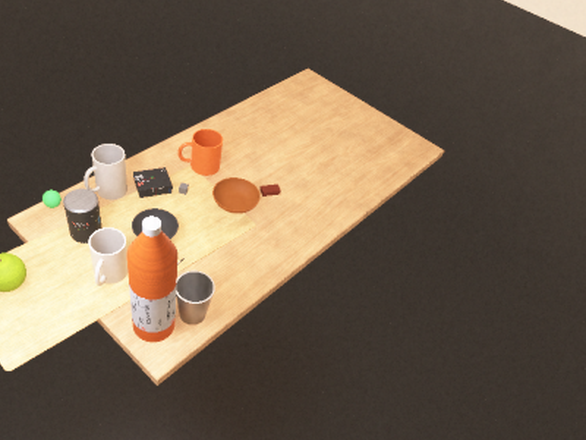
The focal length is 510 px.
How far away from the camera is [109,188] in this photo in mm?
1206

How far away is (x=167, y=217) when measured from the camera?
47.34 inches

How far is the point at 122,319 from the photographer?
3.330 ft

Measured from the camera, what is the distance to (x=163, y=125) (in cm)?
278.0

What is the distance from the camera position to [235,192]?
4.356 feet

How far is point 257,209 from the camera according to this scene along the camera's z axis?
131.3 centimetres

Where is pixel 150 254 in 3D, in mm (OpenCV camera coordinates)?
(-237, 56, 818)

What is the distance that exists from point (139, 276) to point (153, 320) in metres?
0.14

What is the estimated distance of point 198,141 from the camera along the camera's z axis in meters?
1.36

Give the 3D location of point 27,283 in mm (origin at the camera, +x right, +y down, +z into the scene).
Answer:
(-568, 134, 1021)

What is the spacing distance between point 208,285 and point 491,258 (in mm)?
1901

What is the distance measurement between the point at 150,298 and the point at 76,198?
0.34 metres

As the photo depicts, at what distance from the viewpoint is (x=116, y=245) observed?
1.08 meters

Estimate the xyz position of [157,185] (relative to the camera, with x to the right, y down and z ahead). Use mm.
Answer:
(-342, -87, 1257)

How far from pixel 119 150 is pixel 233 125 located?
1.372 feet

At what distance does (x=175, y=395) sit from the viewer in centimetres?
175.7
